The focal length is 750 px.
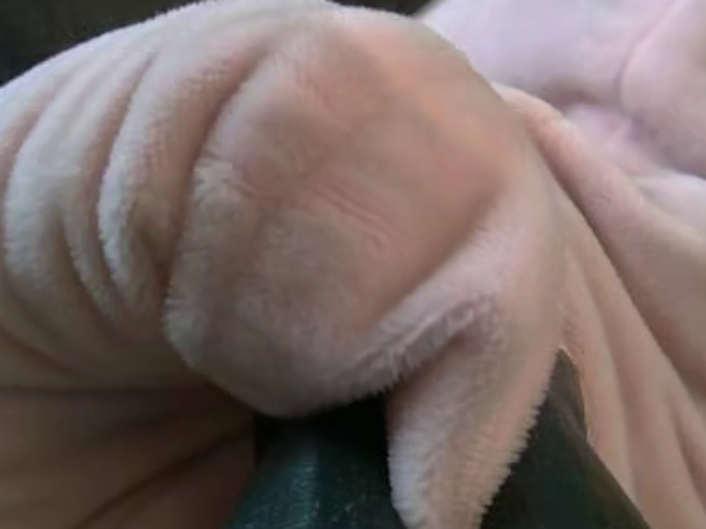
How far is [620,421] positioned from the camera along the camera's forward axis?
108 mm

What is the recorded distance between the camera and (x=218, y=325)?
6.4cm

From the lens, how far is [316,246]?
62mm

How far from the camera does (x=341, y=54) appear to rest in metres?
0.065

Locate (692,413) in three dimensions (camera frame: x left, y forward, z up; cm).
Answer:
(-5.3, 11.6, -2.3)

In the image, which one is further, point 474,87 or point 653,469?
point 653,469

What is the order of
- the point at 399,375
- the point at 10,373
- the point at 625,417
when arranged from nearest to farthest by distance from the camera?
the point at 399,375 < the point at 10,373 < the point at 625,417

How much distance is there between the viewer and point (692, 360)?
4.58 inches

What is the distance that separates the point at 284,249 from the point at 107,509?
0.181 ft

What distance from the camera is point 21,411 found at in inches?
3.47

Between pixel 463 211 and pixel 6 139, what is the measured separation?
4.6 centimetres

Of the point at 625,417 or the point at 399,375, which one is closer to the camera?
the point at 399,375

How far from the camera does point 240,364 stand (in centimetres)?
6.5

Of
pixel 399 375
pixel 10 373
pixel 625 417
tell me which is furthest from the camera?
pixel 625 417

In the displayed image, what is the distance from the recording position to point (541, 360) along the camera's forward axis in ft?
0.199

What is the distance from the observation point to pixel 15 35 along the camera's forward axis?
49.6 cm

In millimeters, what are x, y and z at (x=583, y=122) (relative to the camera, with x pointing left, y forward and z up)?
(-40, 132, 25)

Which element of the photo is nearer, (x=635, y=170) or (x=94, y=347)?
(x=94, y=347)

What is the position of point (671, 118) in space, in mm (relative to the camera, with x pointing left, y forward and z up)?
(-55, 130, 25)
